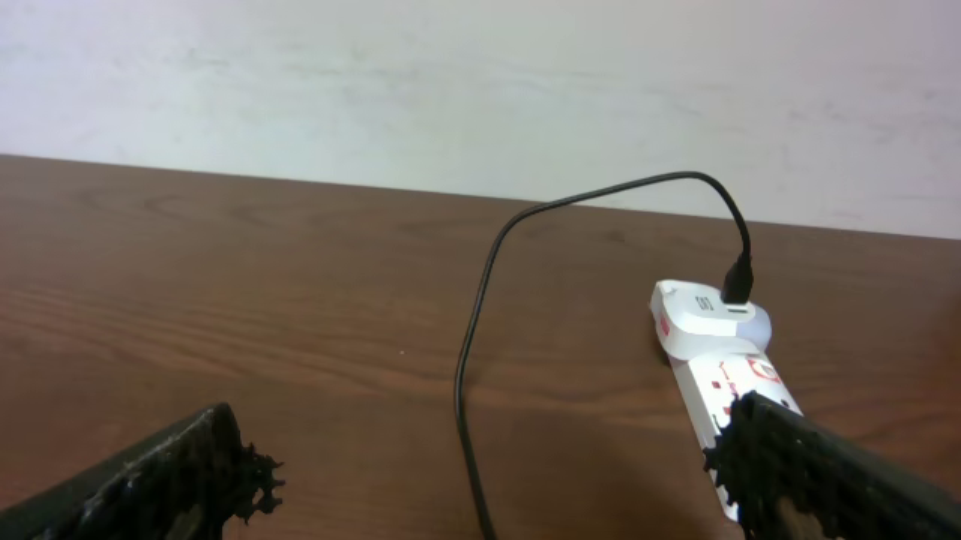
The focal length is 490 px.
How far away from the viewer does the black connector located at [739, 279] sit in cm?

32.8 cm

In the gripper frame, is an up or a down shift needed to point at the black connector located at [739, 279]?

Down

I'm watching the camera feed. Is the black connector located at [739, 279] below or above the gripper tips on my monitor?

Above

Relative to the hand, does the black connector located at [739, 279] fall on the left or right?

Right

